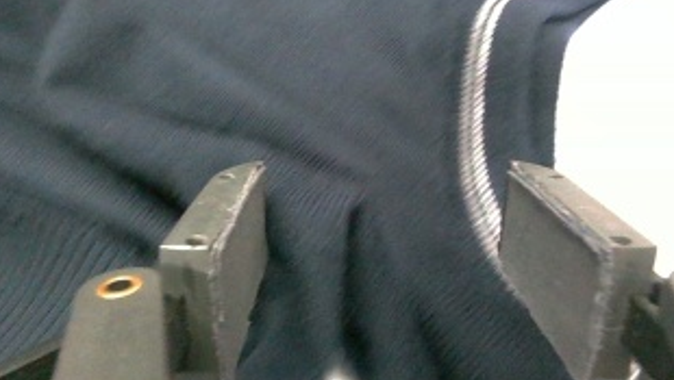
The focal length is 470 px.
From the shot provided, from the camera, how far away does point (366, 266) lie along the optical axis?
0.459 ft

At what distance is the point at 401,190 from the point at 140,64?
0.12 m

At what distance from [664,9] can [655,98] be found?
1.98 inches

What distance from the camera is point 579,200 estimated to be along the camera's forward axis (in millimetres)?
83

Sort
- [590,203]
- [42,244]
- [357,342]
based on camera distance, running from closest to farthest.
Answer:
[590,203] → [357,342] → [42,244]

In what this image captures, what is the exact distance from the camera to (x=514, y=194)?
0.319 ft

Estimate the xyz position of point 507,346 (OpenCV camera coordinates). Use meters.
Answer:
(0.042, 0.038, 0.117)

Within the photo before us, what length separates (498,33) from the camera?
18.6cm

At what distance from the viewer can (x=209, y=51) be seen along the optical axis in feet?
0.64

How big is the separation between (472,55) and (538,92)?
1.12 inches

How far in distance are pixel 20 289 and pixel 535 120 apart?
183 mm

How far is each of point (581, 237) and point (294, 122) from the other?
0.12 m

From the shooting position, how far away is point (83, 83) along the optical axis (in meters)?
0.19

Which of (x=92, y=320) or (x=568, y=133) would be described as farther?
(x=568, y=133)

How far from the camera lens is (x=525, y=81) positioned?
0.577 ft

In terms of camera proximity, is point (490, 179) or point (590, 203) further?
point (490, 179)

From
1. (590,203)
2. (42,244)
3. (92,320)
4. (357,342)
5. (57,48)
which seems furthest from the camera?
(57,48)

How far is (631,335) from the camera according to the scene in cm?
6.9

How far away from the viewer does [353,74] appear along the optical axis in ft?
0.60

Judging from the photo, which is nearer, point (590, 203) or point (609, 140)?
point (590, 203)

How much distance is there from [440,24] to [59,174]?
0.16 metres

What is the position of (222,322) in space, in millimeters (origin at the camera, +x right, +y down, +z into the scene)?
(-18, 20, 74)

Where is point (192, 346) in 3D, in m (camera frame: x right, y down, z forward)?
(-0.022, 0.024, 0.073)
